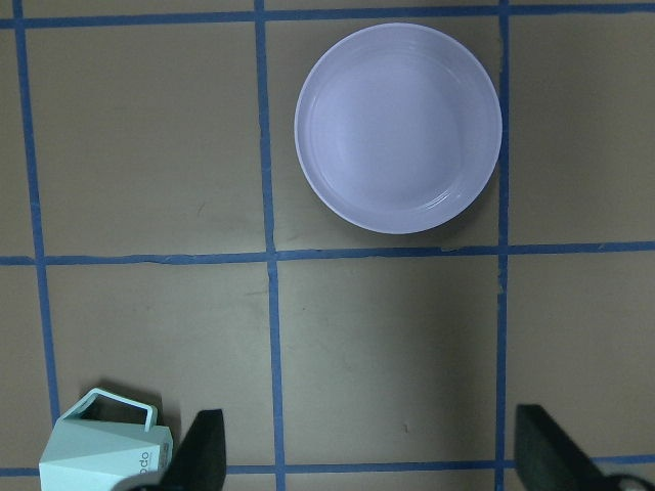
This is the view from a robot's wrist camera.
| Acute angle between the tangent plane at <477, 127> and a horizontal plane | 23° |
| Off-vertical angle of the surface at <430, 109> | 88° |
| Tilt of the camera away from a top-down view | 6° |
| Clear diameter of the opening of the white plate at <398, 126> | 19 cm |
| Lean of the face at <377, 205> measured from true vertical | 70° |
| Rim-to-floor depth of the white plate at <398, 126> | 2 cm |
